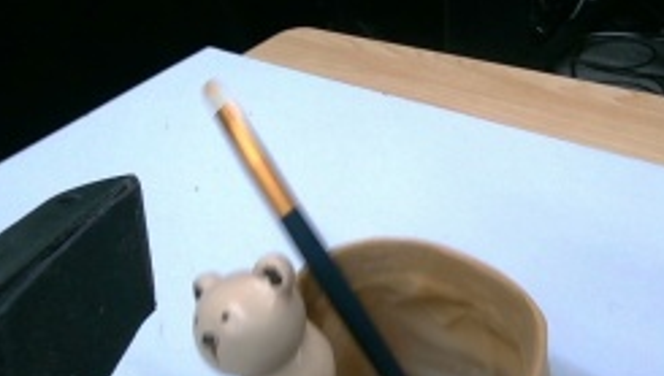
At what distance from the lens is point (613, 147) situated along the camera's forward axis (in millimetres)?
333

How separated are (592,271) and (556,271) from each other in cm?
1.5

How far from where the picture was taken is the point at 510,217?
282mm

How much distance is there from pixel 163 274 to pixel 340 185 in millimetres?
103

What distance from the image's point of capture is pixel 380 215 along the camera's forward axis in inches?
12.00

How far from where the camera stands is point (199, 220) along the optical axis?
1.093ft

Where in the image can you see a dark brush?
[334,282]

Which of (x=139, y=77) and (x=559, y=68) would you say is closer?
(x=139, y=77)

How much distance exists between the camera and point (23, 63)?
1070mm

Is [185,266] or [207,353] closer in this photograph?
[207,353]

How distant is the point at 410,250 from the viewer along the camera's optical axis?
0.172 m

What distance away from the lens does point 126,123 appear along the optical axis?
44.4 cm

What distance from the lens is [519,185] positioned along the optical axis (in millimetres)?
298

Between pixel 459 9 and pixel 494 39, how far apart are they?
0.163 metres

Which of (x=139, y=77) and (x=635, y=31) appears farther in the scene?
(x=635, y=31)

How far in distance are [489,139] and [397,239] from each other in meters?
0.184

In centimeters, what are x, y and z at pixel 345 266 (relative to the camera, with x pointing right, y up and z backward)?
(0.4, -2.3, -17.7)

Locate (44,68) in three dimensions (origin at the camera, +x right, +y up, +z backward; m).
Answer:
(-0.513, 0.215, -1.098)
